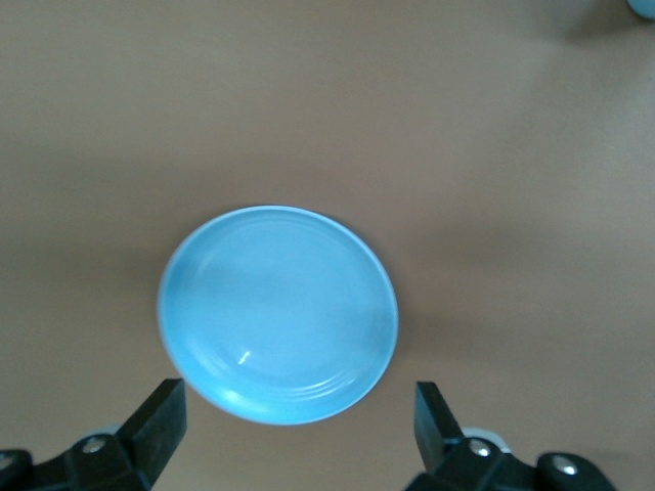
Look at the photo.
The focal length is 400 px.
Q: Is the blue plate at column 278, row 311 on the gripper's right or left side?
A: From what I can see, left.
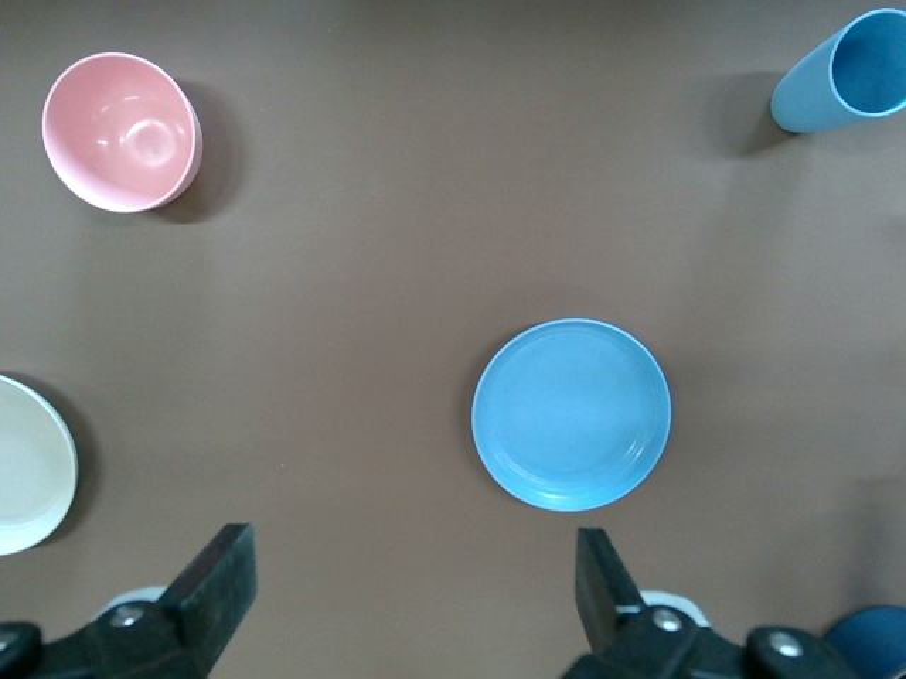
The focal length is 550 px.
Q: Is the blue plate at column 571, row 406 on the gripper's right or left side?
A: From what I can see, right.
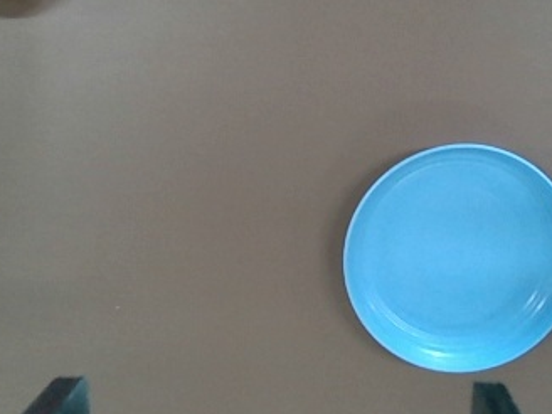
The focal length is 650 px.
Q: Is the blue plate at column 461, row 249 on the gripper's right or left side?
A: From what I can see, right.
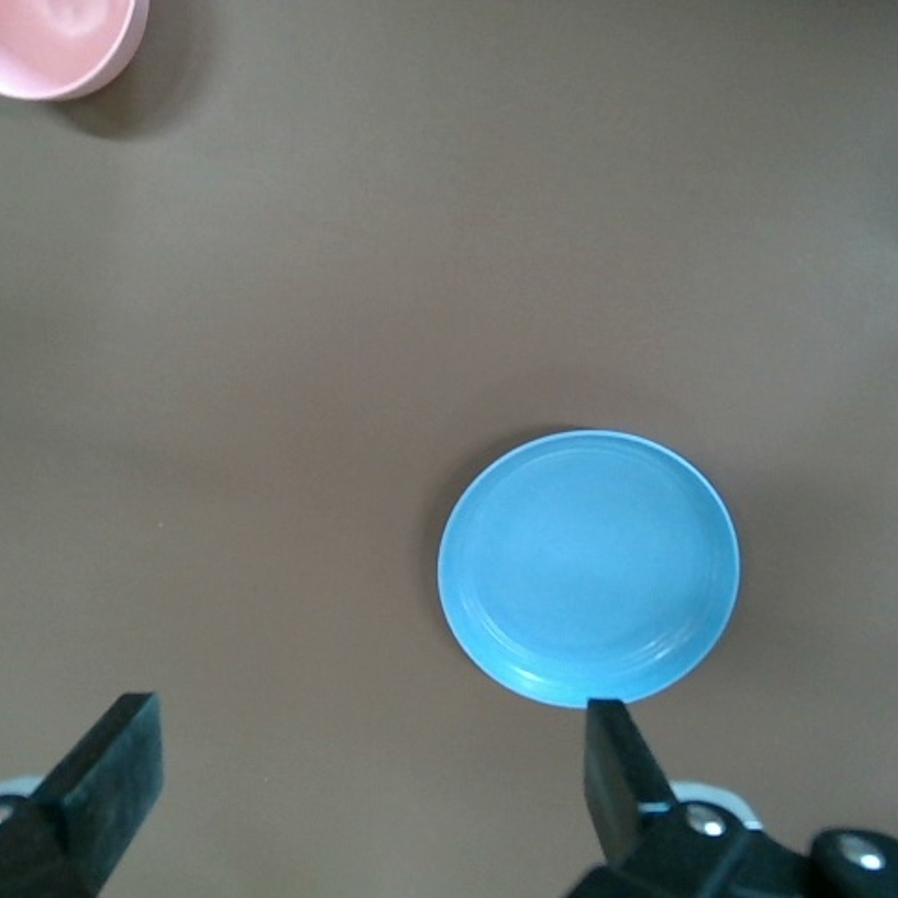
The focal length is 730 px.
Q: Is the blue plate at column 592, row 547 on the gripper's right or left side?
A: From what I can see, right.
